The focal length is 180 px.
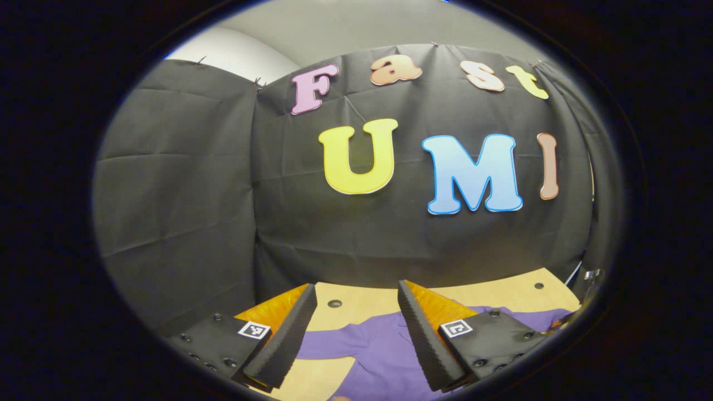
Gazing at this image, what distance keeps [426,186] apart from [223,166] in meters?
1.039

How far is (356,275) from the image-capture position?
0.722m

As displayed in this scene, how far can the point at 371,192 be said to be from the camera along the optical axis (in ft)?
2.278

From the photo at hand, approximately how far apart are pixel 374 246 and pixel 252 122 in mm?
1198

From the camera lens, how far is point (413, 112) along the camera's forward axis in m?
0.620

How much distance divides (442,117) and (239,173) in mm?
1110

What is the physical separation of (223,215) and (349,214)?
68.6 cm

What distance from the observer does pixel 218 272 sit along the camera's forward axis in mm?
637

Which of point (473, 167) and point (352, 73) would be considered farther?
point (352, 73)

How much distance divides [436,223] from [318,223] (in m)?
0.496

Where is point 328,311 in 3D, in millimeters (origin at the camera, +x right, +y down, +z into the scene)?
(-105, 457, 557)

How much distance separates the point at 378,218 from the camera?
0.683 meters

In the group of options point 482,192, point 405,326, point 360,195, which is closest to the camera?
point 405,326

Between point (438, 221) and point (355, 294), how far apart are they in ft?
1.573

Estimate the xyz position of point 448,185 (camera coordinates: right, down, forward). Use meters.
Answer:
(0.326, -0.079, 0.570)

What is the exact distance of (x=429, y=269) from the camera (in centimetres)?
62.1

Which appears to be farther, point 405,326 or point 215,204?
point 215,204

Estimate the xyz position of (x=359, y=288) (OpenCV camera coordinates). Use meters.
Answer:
(0.013, 0.423, 0.709)

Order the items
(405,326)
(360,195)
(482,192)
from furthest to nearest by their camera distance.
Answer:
(360,195)
(482,192)
(405,326)

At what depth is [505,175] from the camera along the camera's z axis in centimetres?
47.9

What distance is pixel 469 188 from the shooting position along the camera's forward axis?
53.8cm

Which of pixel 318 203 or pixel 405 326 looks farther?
pixel 318 203

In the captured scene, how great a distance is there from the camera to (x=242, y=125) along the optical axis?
0.901 m
